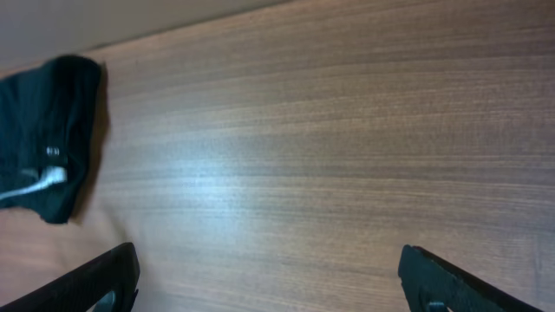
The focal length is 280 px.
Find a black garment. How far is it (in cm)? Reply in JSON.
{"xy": [48, 94], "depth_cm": 44.9}
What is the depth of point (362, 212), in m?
0.300
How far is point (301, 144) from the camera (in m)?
0.335
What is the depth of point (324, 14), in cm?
35.1
